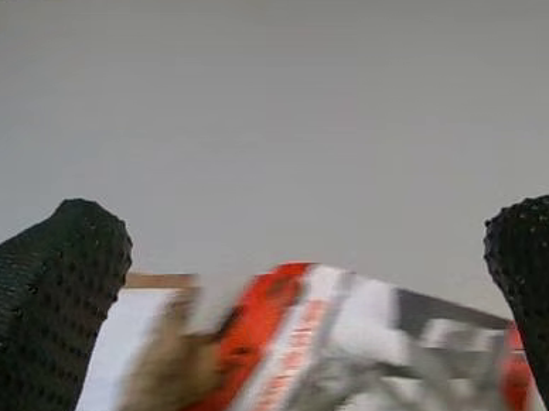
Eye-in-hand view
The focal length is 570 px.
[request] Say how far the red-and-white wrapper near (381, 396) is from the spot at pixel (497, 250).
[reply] Approximately 6.8 cm
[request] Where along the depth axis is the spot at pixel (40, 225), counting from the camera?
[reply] Approximately 8.3 cm
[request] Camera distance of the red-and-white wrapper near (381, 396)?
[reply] Approximately 15.6 cm
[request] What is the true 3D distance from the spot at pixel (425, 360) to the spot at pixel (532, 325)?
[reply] Approximately 7.3 cm
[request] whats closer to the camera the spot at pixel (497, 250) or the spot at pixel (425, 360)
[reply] The spot at pixel (497, 250)
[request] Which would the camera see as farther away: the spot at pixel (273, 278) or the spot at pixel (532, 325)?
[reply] The spot at pixel (273, 278)
